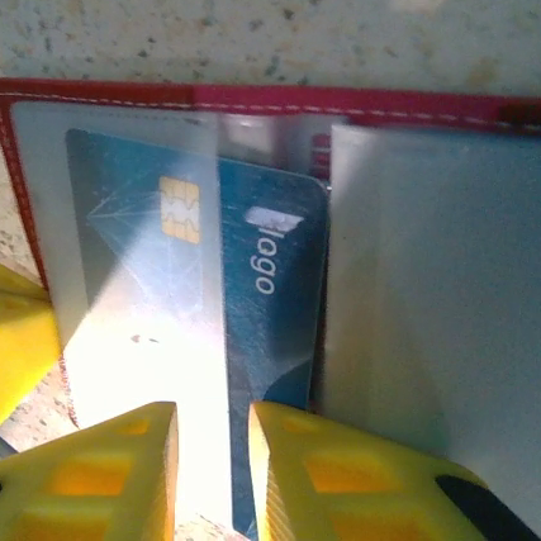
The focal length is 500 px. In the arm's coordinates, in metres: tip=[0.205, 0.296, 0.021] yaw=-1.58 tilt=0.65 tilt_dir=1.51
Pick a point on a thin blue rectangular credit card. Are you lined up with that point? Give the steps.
Thin blue rectangular credit card: at (203, 248)
Spot straight below the gripper: (230, 410)
Error right in the image ≈ -0.005 m
Error up in the image ≈ 0.034 m
Image right, in the arm's axes = (cos(yaw), sin(yaw)) = (cos(-1.58), sin(-1.58)) = (-0.009, -1.000)
Image up, in the arm's axes = (-sin(yaw), cos(yaw)) = (1.000, -0.009)
Move = error right * image right + error up * image up = -0.005 * (-0.009, -1.000) + 0.034 * (1.000, -0.009) = (0.034, 0.005) m
Target = tip + move = (0.205, 0.296) + (0.034, 0.005) = (0.239, 0.301) m
Length of the move = sqrt(0.034^2 + 0.005^2) = 0.034 m
Lined up (within 0.02 m)? 0.034 >= 0.02, so no
